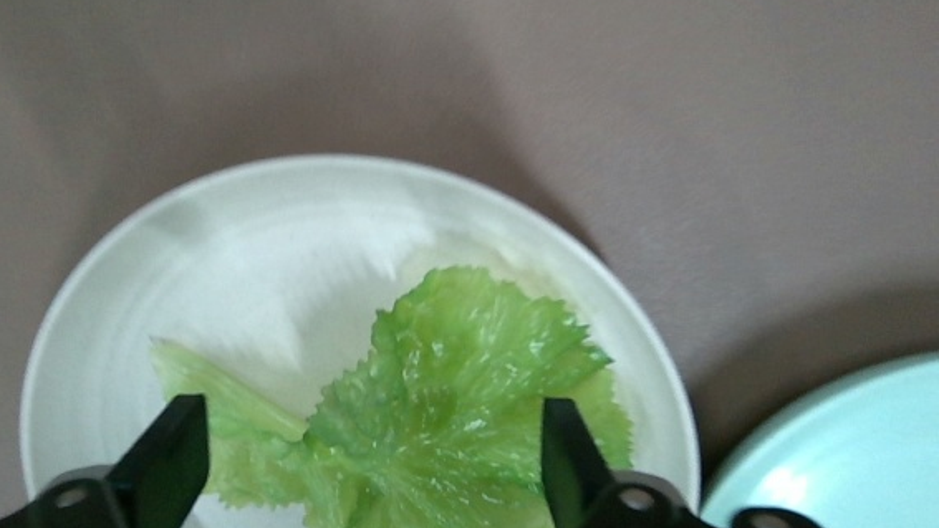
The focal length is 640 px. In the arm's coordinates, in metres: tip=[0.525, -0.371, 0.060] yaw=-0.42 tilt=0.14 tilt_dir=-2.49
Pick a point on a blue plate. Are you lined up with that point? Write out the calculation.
Blue plate: at (848, 456)
Where the gripper would land: (391, 360)
Gap right in the image ≈ 0.154 m
Gap up in the image ≈ -0.040 m
Image right, in the arm's axes = (cos(yaw), sin(yaw)) = (cos(-0.42), sin(-0.42)) = (0.913, -0.408)
Image up, in the arm's axes = (-sin(yaw), cos(yaw)) = (0.408, 0.913)
Move = gap right × image right + gap up × image up = 0.154 × (0.913, -0.408) + (-0.040) × (0.408, 0.913) = (0.124, -0.099) m
Target = tip + move = (0.525, -0.371) + (0.124, -0.099) = (0.649, -0.470) m
Distance to move = √(0.124² + (-0.099)²) = 0.159 m
Lined up (within 0.02 m)? 0.159 ≥ 0.02, so no
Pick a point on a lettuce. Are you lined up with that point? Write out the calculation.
Lettuce: at (411, 467)
Where the gripper would land: (391, 360)
Gap right in the image ≈ 0.005 m
Gap up in the image ≈ -0.041 m
Image right, in the arm's axes = (cos(yaw), sin(yaw)) = (cos(-0.42), sin(-0.42)) = (0.913, -0.408)
Image up, in the arm's axes = (-sin(yaw), cos(yaw)) = (0.408, 0.913)
Move = gap right × image right + gap up × image up = 0.005 × (0.913, -0.408) + (-0.041) × (0.408, 0.913) = (-0.012, -0.039) m
Target = tip + move = (0.525, -0.371) + (-0.012, -0.039) = (0.513, -0.410) m
Distance to move = √((-0.012)² + (-0.039)²) = 0.041 m
Lined up (within 0.02 m)? 0.041 ≥ 0.02, so no
